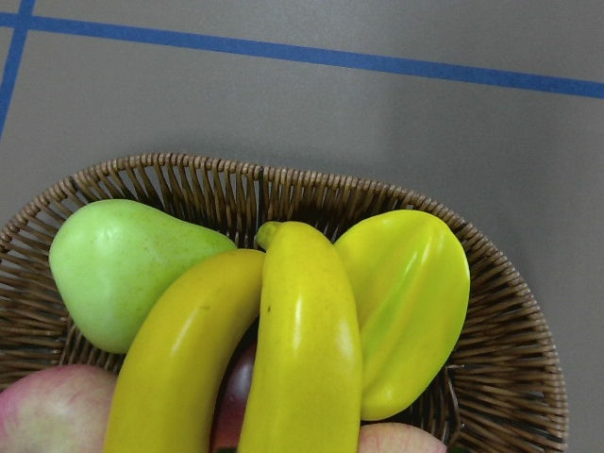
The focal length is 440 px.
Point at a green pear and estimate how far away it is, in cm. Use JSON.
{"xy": [118, 250], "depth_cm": 19.6}
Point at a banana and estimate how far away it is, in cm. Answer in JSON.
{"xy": [192, 330], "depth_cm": 17.2}
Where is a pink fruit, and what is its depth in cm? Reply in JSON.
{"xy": [55, 410], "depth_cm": 18.6}
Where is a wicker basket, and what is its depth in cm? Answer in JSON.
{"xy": [497, 395], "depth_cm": 22.6}
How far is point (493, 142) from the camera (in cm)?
26.3
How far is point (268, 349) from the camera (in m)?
0.153
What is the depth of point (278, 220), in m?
0.244
